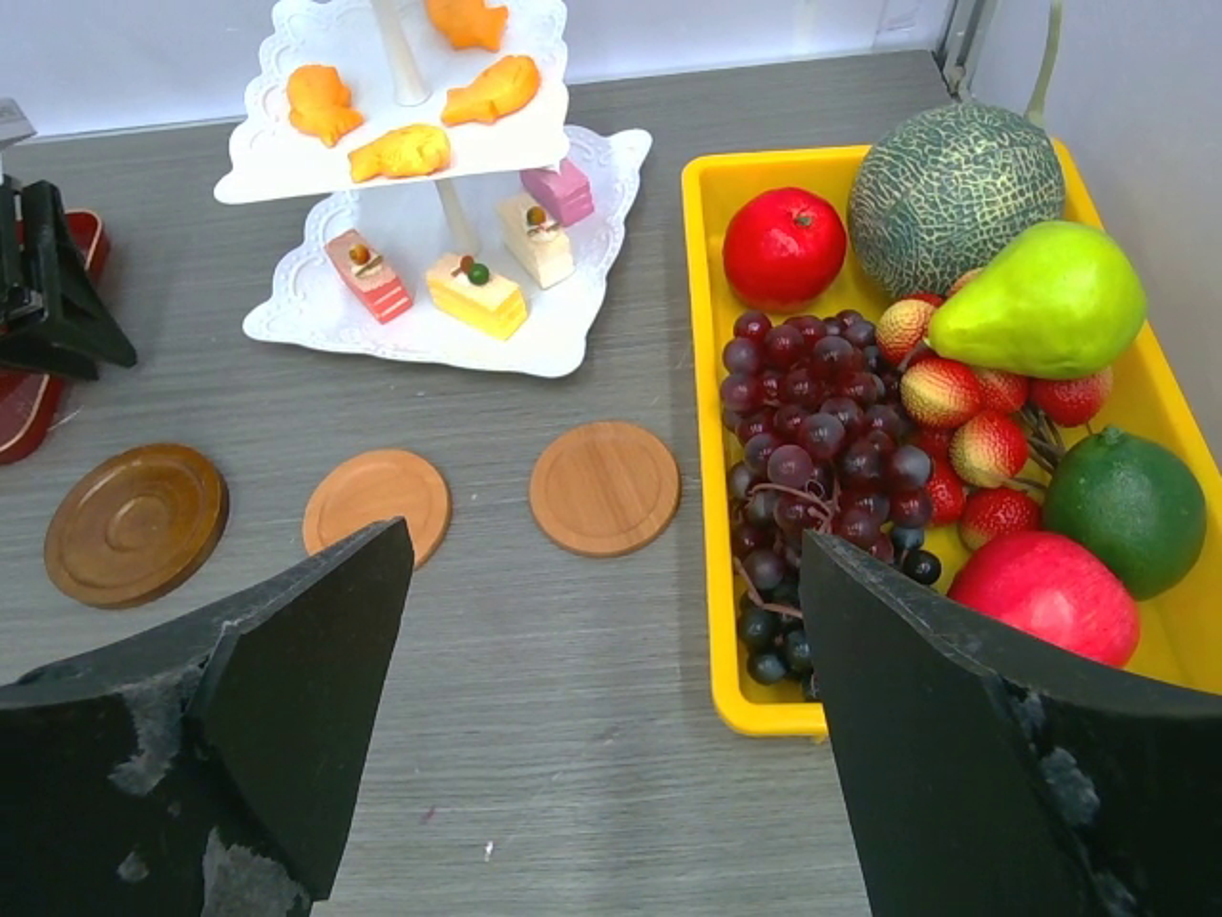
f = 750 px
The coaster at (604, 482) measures 3.5 inches across.
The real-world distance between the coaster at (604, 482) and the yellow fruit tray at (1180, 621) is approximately 11.9 inches.
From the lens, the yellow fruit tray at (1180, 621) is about 14.3 inches away.
